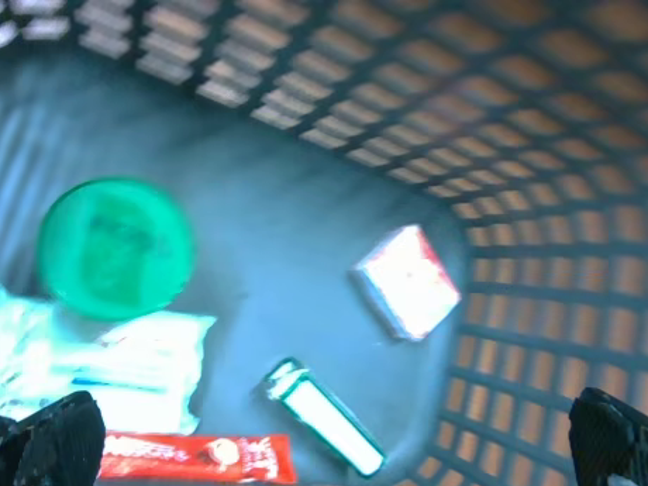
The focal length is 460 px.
From the green packet at pixel (296, 389), the spot where the small box at pixel (412, 293) is lies, in the camera's frame, 8.2 cm to the right, 5.7 cm up and 5.2 cm forward.
The way the small red-and-white packet at pixel (142, 457) must go, vertically in the frame, to land at the small box at pixel (412, 293) is up.
If the green packet at pixel (296, 389) were picked up and set down at the small red-and-white packet at pixel (142, 457), it would have traveled across the image to the left.
